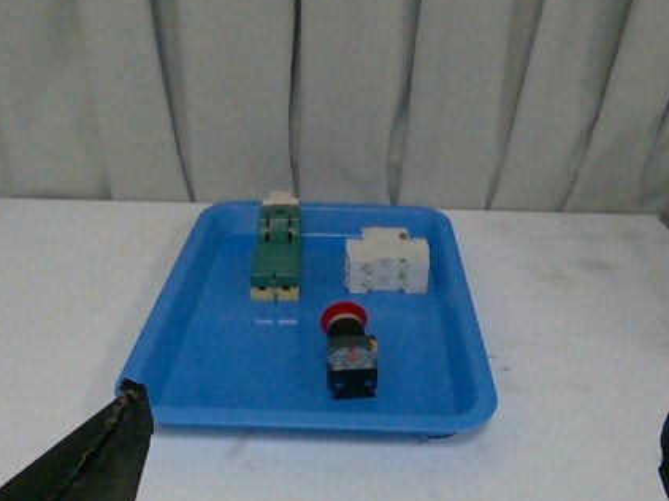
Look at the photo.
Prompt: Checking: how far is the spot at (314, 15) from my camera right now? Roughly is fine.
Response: 619 mm or so.

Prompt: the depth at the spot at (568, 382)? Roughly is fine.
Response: Roughly 487 mm.

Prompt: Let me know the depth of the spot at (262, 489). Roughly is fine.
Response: It's about 397 mm away.

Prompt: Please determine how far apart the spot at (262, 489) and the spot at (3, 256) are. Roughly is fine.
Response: Just about 409 mm.

